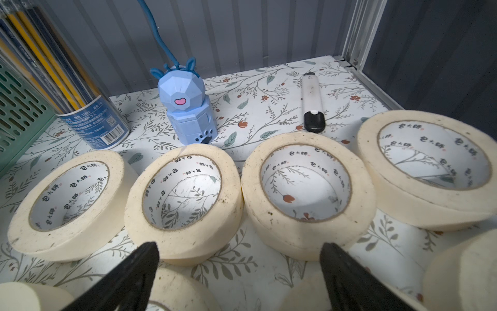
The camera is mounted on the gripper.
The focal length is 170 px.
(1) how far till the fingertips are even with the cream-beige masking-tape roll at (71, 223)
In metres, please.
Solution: The approach depth from the fingertips to the cream-beige masking-tape roll at (71, 223) is about 0.060m.
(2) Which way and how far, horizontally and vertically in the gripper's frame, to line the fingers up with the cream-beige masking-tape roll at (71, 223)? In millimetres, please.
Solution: The alignment correction needed for the cream-beige masking-tape roll at (71, 223) in the end effector's frame is 166mm left and 46mm down.
